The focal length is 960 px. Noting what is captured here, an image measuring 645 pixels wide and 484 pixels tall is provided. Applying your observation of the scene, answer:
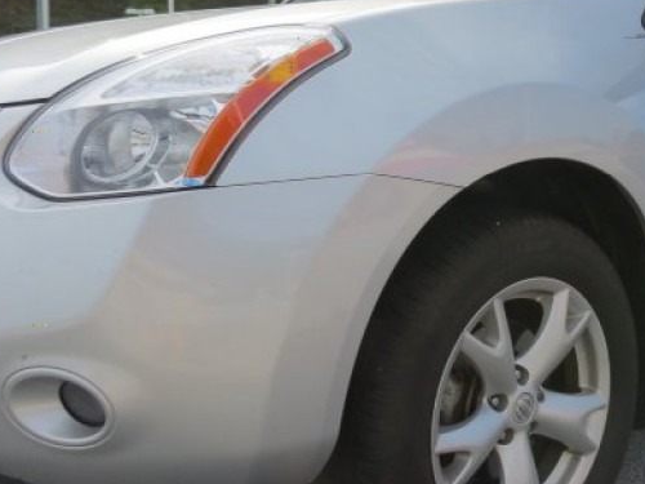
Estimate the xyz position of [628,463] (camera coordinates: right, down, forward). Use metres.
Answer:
(0.85, 0.62, 2.63)

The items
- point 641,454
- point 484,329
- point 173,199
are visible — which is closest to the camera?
point 173,199

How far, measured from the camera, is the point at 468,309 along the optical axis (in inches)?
70.8

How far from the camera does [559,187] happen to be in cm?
212

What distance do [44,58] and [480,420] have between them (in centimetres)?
110

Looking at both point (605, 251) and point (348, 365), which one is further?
point (605, 251)

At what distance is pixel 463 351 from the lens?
1847mm

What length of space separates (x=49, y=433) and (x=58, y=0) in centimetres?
1082

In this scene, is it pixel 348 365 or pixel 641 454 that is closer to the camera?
pixel 348 365

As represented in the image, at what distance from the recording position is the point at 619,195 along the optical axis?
2093 millimetres

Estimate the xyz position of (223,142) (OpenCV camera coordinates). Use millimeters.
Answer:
(-161, -165, 1611)

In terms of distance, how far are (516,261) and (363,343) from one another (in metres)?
0.36

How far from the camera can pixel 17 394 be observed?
166cm

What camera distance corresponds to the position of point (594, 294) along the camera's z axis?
2027 mm

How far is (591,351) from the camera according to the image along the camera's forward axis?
6.82ft

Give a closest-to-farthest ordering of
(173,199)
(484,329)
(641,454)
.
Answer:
(173,199) → (484,329) → (641,454)

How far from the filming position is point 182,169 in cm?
160

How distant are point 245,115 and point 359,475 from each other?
2.21 feet

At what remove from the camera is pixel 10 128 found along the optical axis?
5.67ft

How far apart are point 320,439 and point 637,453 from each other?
138 cm

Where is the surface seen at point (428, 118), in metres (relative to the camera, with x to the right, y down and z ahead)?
(0.19, -0.22, 1.73)

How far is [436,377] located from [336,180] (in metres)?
0.42

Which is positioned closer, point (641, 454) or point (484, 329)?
point (484, 329)
